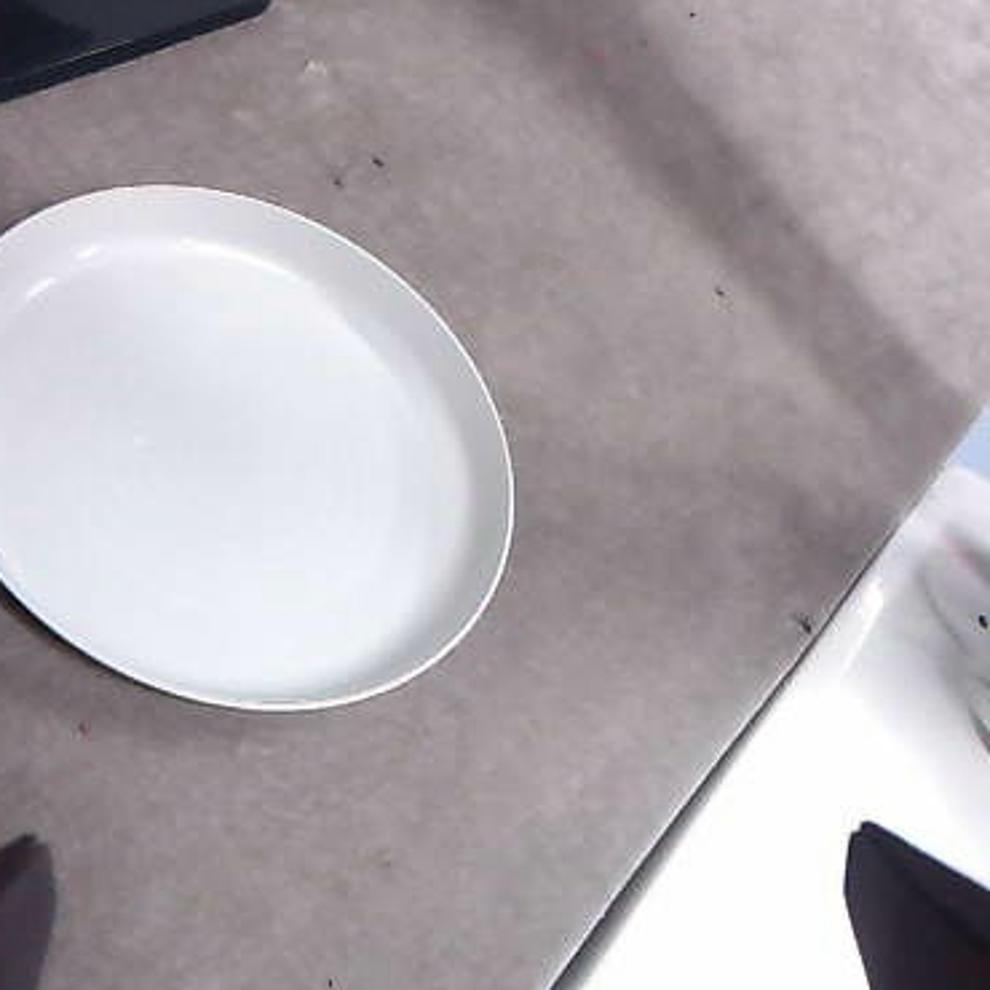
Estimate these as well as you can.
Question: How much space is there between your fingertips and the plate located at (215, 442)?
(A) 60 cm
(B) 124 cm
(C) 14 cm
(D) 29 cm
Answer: D

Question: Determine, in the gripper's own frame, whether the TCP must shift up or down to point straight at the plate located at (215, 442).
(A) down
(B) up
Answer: A

